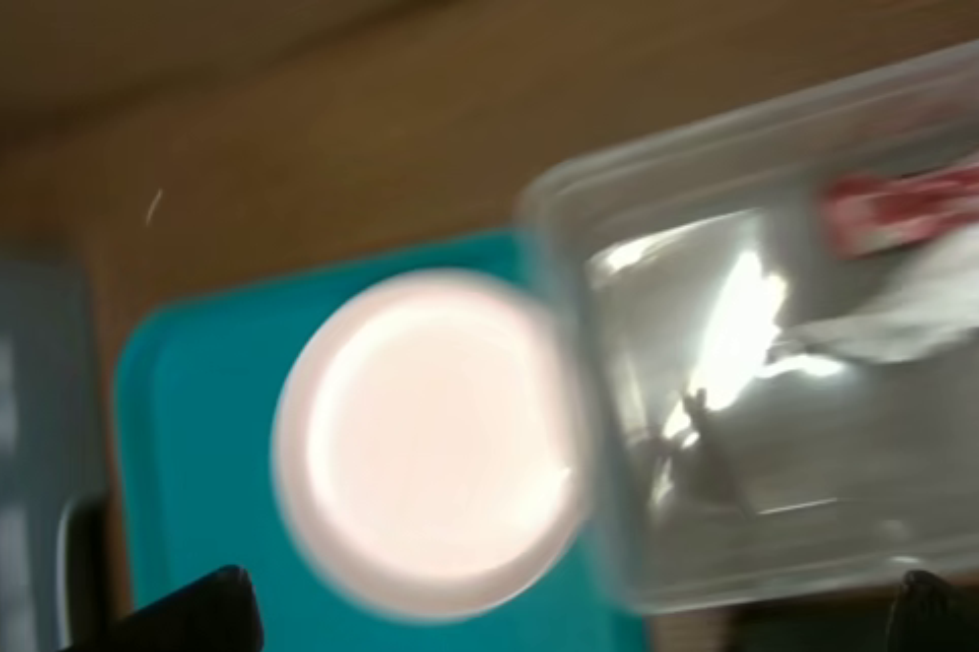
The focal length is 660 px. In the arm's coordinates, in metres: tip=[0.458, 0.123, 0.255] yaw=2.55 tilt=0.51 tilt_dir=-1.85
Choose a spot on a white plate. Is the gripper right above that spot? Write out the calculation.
White plate: pixel (425, 445)
Going straight down, the gripper lands at: (655, 456)
Offset right in the image ≈ -0.124 m
Offset up in the image ≈ 0.005 m
Image right, in the arm's axes = (cos(yaw), sin(yaw)) = (cos(2.55), sin(2.55)) = (-0.830, 0.558)
Image up, in the arm's axes = (-sin(yaw), cos(yaw)) = (-0.558, -0.830)
Move = offset right × image right + offset up × image up = -0.124 × (-0.830, 0.558) + 0.005 × (-0.558, -0.830) = (0.100, -0.073) m
New position = tip + move = (0.458, 0.123) + (0.100, -0.073) = (0.558, 0.050) m
Distance to move = √(0.100² + (-0.073)²) = 0.124 m
Lined up (within 0.02 m)? 0.124 ≥ 0.02, so no
